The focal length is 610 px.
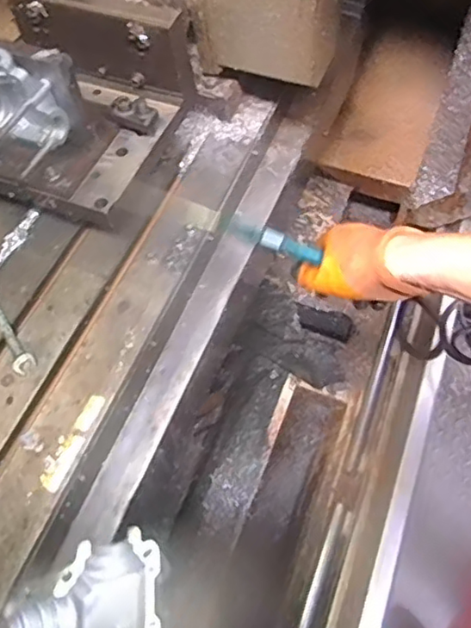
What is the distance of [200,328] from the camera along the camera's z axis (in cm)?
104.6

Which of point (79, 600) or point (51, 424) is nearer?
point (79, 600)

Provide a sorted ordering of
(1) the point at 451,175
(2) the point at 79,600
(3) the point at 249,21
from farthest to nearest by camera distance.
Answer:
1. (1) the point at 451,175
2. (3) the point at 249,21
3. (2) the point at 79,600

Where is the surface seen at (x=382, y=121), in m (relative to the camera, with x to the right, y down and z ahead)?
(0.448, -0.584, 1.756)

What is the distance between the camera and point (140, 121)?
93.8 cm

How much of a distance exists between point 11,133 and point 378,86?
1231 millimetres

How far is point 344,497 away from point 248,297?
0.594 m

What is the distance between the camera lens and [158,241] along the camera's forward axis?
101.8 centimetres

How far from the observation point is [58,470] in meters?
0.871

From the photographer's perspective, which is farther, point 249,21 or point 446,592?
point 446,592

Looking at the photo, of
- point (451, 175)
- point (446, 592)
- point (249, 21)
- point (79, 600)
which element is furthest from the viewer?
point (446, 592)

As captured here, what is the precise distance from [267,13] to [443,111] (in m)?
0.534

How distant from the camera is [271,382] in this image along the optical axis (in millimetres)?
1446

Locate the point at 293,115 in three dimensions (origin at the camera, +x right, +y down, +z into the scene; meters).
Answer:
(0.121, -0.417, 1.226)

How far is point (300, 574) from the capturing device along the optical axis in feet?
4.146

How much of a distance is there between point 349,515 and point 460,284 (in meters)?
0.538

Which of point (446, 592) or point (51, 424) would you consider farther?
point (446, 592)

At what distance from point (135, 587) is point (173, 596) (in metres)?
0.622

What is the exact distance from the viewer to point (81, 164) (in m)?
0.931

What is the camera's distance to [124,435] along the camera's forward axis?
3.197ft

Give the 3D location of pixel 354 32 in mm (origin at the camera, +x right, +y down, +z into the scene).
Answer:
(297, -705, 1425)

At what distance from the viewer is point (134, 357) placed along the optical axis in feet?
3.089

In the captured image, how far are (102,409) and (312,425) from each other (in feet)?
2.776
